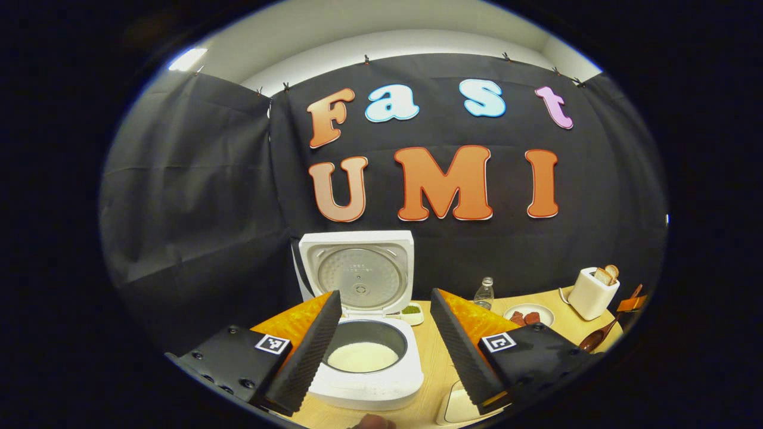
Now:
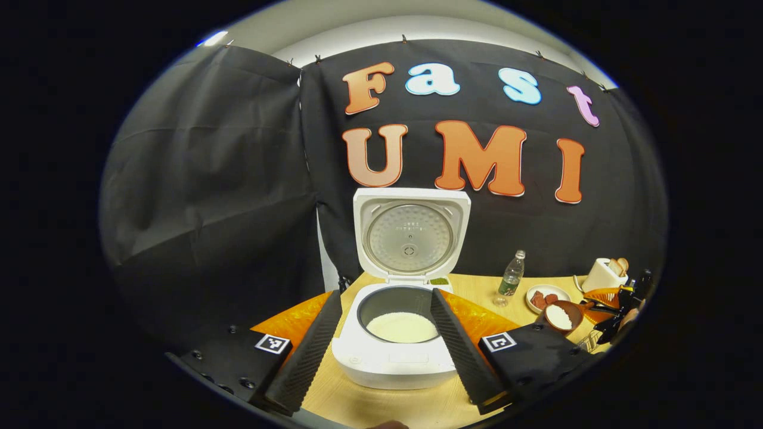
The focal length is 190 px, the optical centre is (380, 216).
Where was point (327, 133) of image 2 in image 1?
[295, 167]
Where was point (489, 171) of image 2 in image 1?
[453, 197]
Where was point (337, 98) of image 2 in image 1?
[302, 130]
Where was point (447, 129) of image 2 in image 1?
[406, 158]
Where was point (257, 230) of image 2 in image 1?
[233, 266]
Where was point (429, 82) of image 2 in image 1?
[388, 107]
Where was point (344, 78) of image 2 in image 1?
[309, 109]
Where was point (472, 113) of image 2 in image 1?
[432, 136]
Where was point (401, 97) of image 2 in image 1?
[361, 126]
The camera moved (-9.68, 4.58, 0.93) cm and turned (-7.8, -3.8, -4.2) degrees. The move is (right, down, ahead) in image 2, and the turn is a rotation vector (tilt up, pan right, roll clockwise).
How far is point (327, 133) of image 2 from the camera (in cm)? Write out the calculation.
Same point in image 1: (295, 167)
Lens distortion: too large to triangulate
Estimated depth ≈ 94.0 cm
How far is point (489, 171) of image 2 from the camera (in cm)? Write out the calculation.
Same point in image 1: (453, 197)
Lens distortion: too large to triangulate
Estimated depth ≈ 62.0 cm
